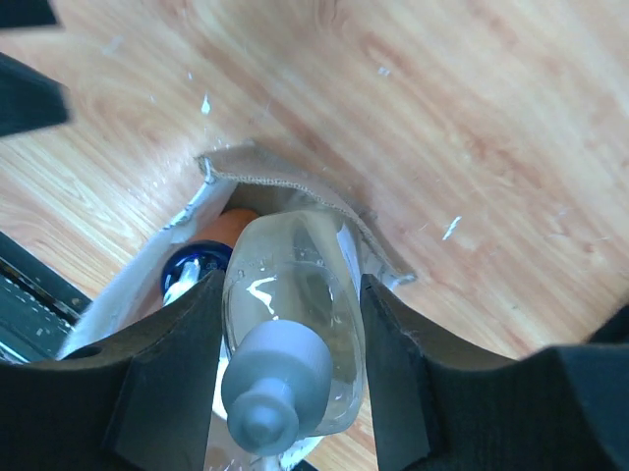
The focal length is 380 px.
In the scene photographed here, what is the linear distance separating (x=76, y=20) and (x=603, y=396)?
41.9 centimetres

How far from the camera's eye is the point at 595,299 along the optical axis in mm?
377

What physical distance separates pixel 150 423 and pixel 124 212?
329 millimetres

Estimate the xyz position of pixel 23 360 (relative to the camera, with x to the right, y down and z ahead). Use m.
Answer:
(-0.305, 0.135, 0.400)

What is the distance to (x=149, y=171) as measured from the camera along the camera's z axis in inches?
13.92

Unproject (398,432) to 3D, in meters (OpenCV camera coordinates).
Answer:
(0.020, 0.046, 0.087)

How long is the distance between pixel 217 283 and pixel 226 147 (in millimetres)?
239

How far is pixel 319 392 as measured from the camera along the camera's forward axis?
102 millimetres

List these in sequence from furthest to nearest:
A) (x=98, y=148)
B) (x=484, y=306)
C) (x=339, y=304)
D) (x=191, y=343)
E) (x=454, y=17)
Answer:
(x=484, y=306) > (x=98, y=148) > (x=454, y=17) > (x=339, y=304) > (x=191, y=343)

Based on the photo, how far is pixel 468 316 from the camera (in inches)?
15.08

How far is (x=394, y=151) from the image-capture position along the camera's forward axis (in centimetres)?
34.6

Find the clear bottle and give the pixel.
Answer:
[307,329]

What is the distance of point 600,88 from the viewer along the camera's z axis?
33.1 centimetres

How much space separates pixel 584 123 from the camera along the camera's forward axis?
1.107ft

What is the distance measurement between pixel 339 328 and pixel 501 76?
0.301 metres

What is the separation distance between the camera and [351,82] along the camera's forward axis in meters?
0.333

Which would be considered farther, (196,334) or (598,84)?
(598,84)
